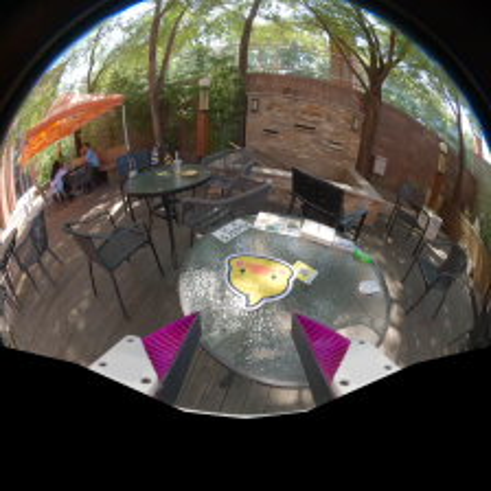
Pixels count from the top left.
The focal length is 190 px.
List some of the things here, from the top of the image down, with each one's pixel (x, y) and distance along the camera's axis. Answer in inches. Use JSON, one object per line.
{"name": "black metal chair", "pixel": [134, 161], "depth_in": 78.4}
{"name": "white box", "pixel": [380, 163], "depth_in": 132.2}
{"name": "round glass table", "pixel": [163, 183], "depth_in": 52.3}
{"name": "gray wicker chair", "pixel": [244, 196], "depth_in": 42.0}
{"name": "black metal chair", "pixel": [321, 200], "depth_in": 49.6}
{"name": "black metal chair", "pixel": [110, 250], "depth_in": 45.3}
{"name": "green marker", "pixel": [358, 253], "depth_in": 29.0}
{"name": "yellow card", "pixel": [303, 270], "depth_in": 26.2}
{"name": "yellow chick sticker", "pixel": [259, 279], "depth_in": 24.4}
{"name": "round glass table", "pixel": [349, 297], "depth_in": 22.4}

